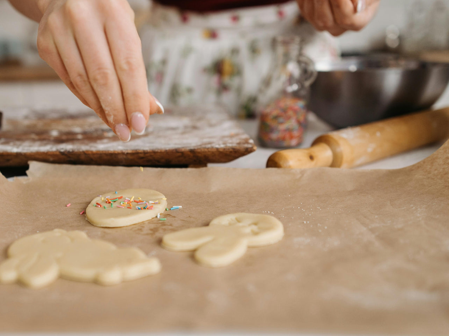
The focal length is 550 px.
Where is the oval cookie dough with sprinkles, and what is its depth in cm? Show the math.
Location: (125, 207)
Edge pixels: (86, 214), (166, 200)
Size in pixels = √((166 - 86)² + (214 - 200)²) = 81 px
True size ≈ 6.7 cm
Depth = focal length · true size / size in pixels = 550 · 6.7 / 81 = 45.5 cm
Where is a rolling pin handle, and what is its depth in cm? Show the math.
Location: (302, 158)
Edge pixels: (267, 161), (333, 154)
Size in pixels = √((333 - 267)² + (161 - 154)²) = 66 px
True size ≈ 6.4 cm
Depth = focal length · true size / size in pixels = 550 · 6.4 / 66 = 53.3 cm
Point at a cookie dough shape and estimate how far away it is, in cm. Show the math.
Location: (71, 260)
Edge pixels: (0, 263), (159, 262)
Size in pixels = √((159 - 0)² + (263 - 262)²) = 159 px
True size ≈ 11.0 cm
Depth = focal length · true size / size in pixels = 550 · 11.0 / 159 = 38.1 cm
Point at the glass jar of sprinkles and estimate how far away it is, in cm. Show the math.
Location: (285, 96)
Edge pixels: (278, 147), (294, 36)
Size in pixels = √((294 - 278)² + (147 - 36)²) = 112 px
True size ≈ 12.9 cm
Depth = focal length · true size / size in pixels = 550 · 12.9 / 112 = 63.3 cm
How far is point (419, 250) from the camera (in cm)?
39.3
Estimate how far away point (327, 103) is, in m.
0.65
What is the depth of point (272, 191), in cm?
49.4
